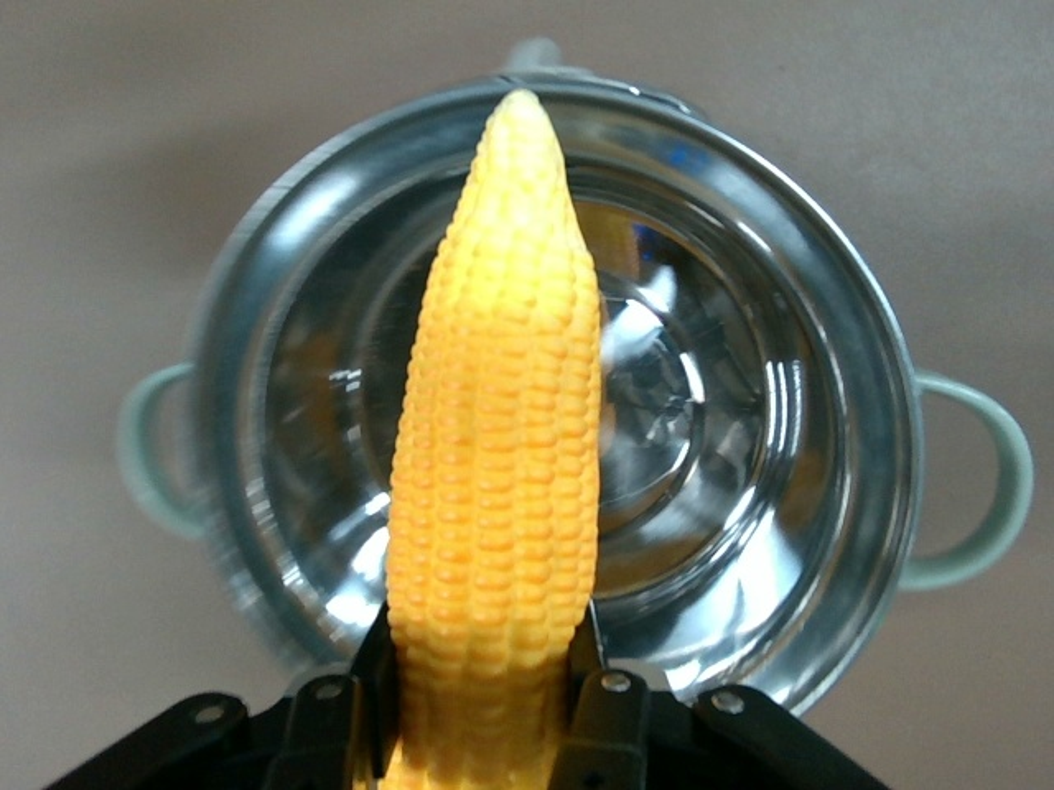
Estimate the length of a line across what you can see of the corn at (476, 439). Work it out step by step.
Real size ≈ 4.4 cm
Edges: (397, 437), (597, 443)
Size in the image = √((597 − 397)² + (443 − 437)²) = 200 px
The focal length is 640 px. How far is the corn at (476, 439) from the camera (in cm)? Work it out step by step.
Distance from the camera = focal length × real size / size in the image = 640 × 4.4 / 200 = 14.1 cm
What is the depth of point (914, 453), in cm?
19.3
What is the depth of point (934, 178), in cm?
28.5
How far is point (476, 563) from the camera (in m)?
0.13
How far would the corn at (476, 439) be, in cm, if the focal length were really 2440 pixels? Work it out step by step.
Distance from the camera = focal length × real size / size in the image = 2440 × 4.4 / 200 = 53.7 cm
